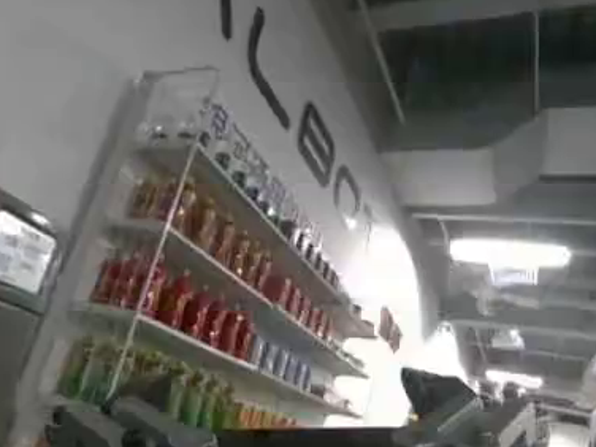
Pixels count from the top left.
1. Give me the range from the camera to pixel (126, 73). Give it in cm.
I'd say 175.7 cm.
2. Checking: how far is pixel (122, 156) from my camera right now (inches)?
I'd say 67.3 in.
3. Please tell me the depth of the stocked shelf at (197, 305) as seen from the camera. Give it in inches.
It's roughly 73.3 in from the lens.
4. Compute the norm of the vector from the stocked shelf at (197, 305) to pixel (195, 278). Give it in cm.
I'd say 10.4 cm.
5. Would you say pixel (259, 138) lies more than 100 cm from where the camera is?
yes
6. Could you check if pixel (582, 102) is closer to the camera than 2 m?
no
